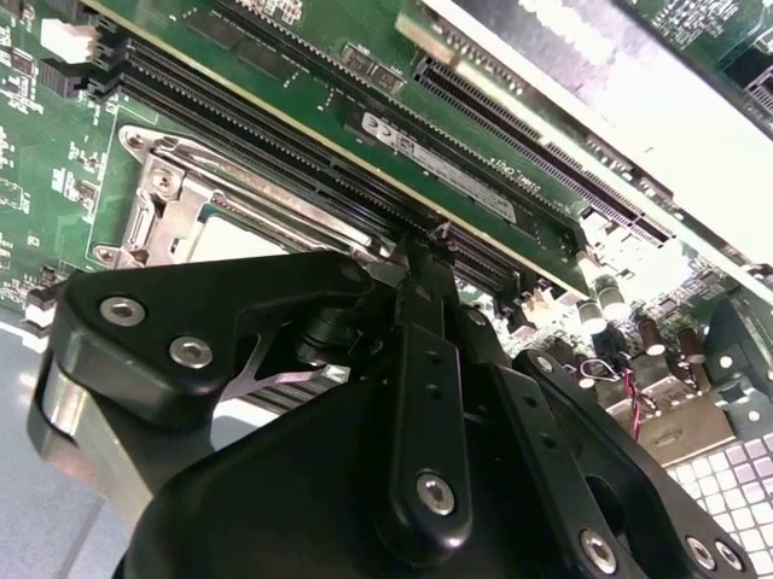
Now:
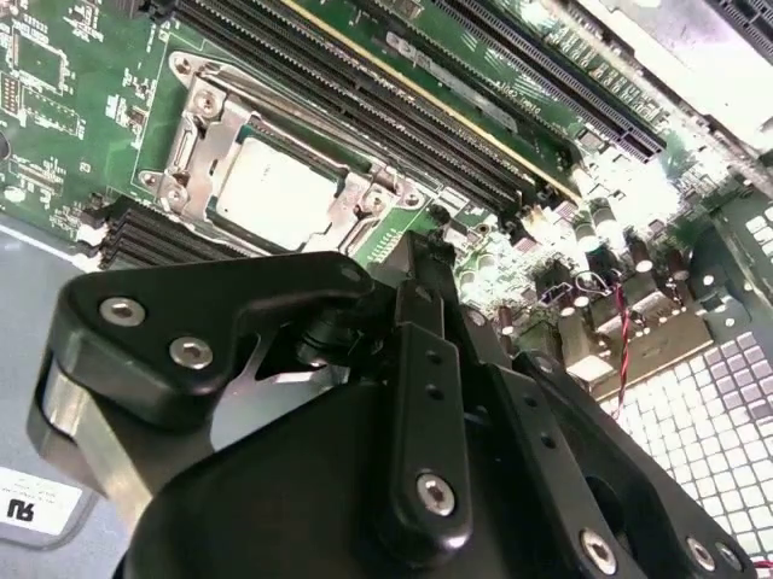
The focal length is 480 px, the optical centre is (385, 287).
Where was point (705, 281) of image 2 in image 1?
[723, 363]
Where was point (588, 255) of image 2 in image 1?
[594, 337]
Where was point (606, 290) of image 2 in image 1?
[614, 376]
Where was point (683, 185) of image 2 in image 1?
[698, 264]
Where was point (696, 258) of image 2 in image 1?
[712, 334]
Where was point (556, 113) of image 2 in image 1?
[557, 192]
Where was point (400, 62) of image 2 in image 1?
[378, 151]
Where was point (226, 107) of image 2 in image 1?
[185, 186]
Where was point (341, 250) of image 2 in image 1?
hidden
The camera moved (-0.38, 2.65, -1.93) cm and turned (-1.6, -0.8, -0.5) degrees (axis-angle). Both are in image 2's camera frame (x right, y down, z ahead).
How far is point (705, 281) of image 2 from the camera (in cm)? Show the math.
Match in image 1: (723, 363)
Lens distortion: small
Without the rotation = (723, 363) rotated by (1.6, 0.8, 0.5) degrees = (731, 353)
Parallax in y = 353 − 281 = 72 px
Pixels from centre = 353 − 287 = 66 px
Depth = (focal length × move down − pixels from centre × move ahead) ÷ parallax = (480 × 2.65 − 66 × (-1.93)) ÷ 72 = (1272 − (-127.38)) ÷ 72 = 1399.38 ÷ 72 = 19.4 cm
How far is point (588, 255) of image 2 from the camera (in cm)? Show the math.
Match in image 1: (594, 337)
Lens distortion: small
Without the rotation = (594, 337) rotated by (1.6, 0.8, 0.5) degrees = (601, 326)
Parallax in y = 326 − 255 = 71 px
Pixels from centre = 326 − 287 = 39 px
Depth = (focal length × move down − pixels from centre × move ahead) ÷ parallax = (480 × 2.65 − 39 × (-1.93)) ÷ 71 = (1272 − (-75.27)) ÷ 71 = 1347.27 ÷ 71 = 19.0 cm
